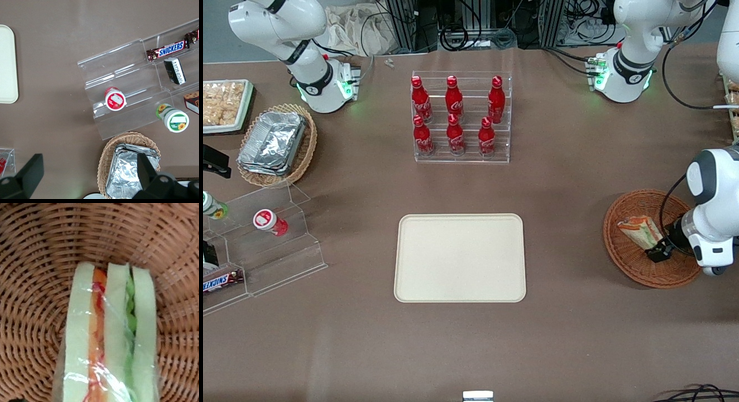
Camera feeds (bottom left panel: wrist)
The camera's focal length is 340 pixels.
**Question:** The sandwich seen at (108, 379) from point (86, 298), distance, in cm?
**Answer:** 4.6 cm

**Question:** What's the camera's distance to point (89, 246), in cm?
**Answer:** 23.3 cm

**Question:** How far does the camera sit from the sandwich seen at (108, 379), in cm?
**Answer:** 17.7 cm

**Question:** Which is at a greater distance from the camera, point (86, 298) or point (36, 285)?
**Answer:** Point (36, 285)

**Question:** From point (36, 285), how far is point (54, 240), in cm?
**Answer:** 3.4 cm

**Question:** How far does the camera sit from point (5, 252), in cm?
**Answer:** 24.4 cm

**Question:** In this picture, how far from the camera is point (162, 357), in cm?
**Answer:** 24.3 cm

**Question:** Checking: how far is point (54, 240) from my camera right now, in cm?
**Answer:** 23.4 cm

